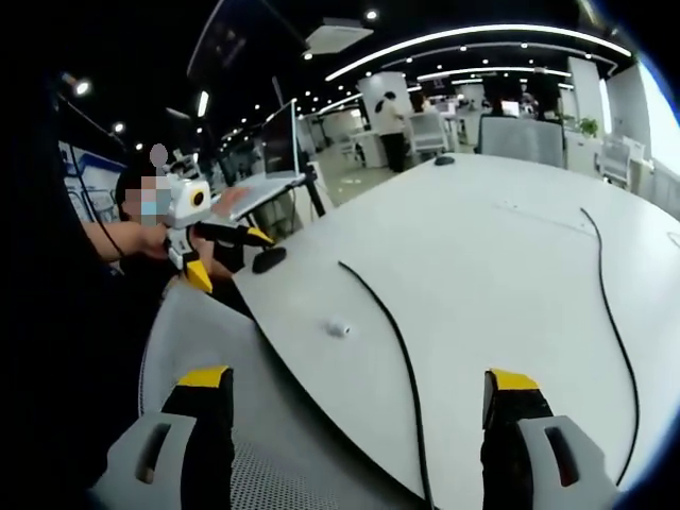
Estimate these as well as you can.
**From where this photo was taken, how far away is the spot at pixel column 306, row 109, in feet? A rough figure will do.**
16 ft

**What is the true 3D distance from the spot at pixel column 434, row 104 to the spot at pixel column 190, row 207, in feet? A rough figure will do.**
13 ft

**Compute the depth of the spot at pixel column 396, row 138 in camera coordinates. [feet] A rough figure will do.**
10 ft

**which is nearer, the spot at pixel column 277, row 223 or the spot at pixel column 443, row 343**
the spot at pixel column 443, row 343

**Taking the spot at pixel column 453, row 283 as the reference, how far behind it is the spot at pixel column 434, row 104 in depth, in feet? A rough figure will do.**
8 ft

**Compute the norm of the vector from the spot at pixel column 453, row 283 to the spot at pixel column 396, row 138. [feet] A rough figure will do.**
12 ft

